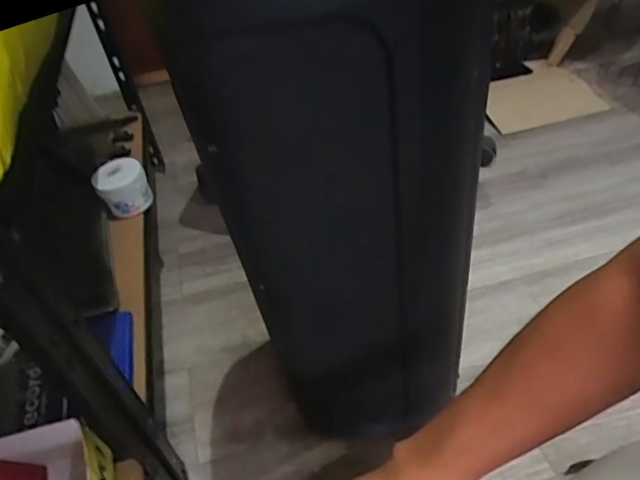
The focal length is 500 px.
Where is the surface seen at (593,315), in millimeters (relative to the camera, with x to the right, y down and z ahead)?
(194, 53, 354)

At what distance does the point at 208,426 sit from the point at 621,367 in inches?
21.04

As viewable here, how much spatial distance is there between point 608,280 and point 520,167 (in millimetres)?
737

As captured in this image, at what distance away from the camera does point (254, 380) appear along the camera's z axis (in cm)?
73.2

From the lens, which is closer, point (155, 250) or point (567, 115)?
point (155, 250)

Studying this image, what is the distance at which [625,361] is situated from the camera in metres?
0.348

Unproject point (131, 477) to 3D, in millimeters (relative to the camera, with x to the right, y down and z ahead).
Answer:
(-194, 245, 514)

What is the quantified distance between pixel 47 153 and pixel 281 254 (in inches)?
20.97

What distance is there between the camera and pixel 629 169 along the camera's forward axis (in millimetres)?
1026

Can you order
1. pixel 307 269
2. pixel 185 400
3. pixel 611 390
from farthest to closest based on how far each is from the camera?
pixel 185 400 > pixel 307 269 > pixel 611 390

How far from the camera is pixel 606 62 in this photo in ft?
4.422

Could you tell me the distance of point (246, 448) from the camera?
26.70 inches

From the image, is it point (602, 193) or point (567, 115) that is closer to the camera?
point (602, 193)

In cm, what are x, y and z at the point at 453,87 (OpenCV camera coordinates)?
(8.9, -10.2, 33.3)

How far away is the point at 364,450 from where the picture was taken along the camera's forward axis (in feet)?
2.144

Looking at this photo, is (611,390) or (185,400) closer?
(611,390)

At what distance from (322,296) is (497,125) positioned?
2.517 feet

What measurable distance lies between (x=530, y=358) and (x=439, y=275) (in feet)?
0.429

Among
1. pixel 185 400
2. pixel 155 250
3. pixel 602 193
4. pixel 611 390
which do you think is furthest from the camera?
pixel 602 193

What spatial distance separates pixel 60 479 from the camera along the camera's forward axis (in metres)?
0.504

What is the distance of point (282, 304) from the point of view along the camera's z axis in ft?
1.548

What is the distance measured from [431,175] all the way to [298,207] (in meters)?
0.109

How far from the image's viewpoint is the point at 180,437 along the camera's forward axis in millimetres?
683
